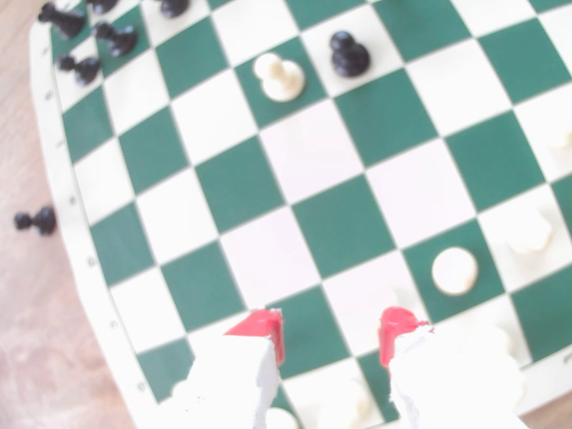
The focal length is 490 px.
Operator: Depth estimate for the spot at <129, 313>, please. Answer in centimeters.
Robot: That's 24.4 cm.
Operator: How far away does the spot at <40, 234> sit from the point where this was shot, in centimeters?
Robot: I'd estimate 25.9 cm.
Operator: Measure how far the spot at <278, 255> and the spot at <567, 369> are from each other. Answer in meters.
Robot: Estimated: 0.147 m.
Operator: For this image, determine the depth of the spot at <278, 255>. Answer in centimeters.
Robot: It's roughly 22.3 cm from the lens.
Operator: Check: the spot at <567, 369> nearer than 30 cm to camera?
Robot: yes
